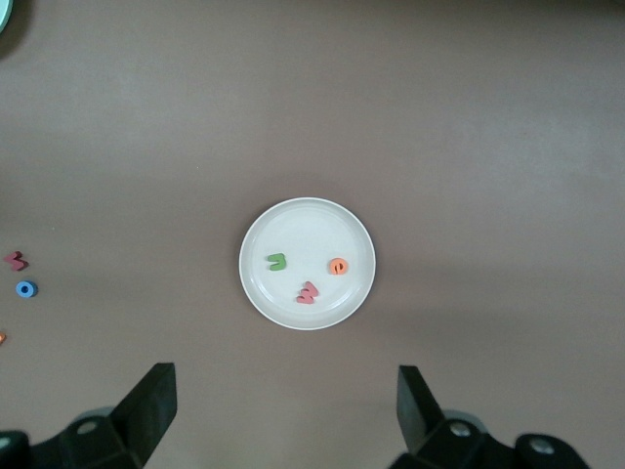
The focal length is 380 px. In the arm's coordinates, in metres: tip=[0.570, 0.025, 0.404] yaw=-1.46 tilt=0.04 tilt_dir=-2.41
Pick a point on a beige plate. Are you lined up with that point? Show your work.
Beige plate: pixel (307, 220)
Spot straight below the gripper: (299, 236)
Error right in the picture ≈ 0.012 m
Error up in the picture ≈ 0.025 m
Picture right, in the arm's axes = (cos(yaw), sin(yaw)) = (cos(-1.46), sin(-1.46)) = (0.111, -0.994)
Picture up, in the arm's axes = (-sin(yaw), cos(yaw)) = (0.994, 0.111)
Move = error right · picture right + error up · picture up = 0.012 · (0.111, -0.994) + 0.025 · (0.994, 0.111) = (0.026, -0.009) m
Goal = tip + move = (0.570, 0.025) + (0.026, -0.009) = (0.596, 0.016) m
Distance to move = √(0.026² + (-0.009)²) = 0.028 m
Lined up (within 0.02 m)? 0.028 ≥ 0.02, so no
